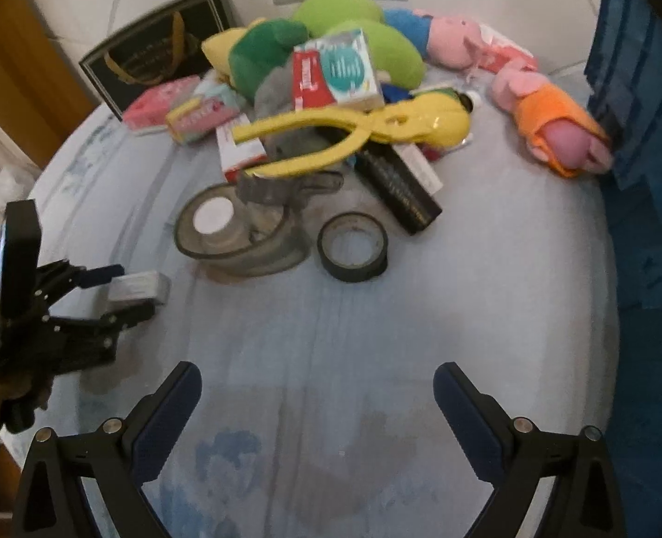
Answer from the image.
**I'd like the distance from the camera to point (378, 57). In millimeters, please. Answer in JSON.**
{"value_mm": 219}

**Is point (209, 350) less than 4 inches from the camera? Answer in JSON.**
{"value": false}

